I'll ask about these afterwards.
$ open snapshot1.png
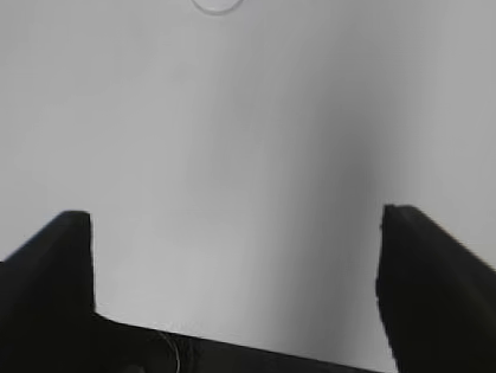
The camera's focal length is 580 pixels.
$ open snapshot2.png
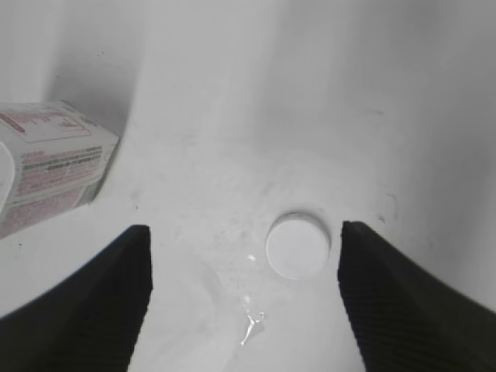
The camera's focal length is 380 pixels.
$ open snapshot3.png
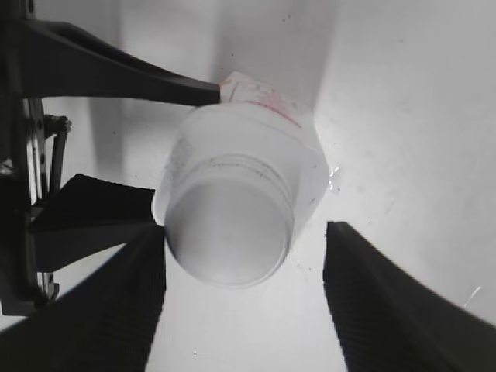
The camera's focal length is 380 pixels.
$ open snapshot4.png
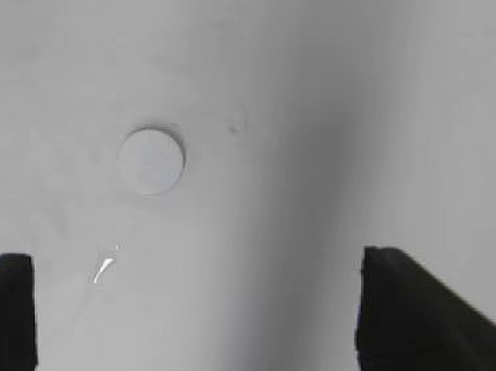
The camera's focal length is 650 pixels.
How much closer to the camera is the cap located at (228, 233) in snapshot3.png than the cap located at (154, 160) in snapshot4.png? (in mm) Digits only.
280
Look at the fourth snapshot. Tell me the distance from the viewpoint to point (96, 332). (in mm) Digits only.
388
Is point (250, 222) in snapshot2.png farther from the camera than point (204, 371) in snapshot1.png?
no
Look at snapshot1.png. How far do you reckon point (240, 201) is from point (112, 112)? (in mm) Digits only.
105
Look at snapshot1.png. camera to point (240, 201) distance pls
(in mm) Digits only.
391
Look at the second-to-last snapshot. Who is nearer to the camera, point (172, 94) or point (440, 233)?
point (172, 94)
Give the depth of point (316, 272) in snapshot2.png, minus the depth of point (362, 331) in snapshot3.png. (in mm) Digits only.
148
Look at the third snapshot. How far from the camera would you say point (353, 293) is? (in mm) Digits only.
95
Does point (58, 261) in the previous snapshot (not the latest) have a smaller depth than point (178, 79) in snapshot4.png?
yes
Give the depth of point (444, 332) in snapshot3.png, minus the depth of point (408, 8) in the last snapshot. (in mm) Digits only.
-329
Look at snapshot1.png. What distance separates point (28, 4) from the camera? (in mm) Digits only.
391
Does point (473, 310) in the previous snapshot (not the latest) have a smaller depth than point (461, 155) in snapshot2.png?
no
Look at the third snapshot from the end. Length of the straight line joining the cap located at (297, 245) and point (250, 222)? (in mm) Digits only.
34
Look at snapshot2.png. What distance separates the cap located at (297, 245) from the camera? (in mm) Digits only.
235
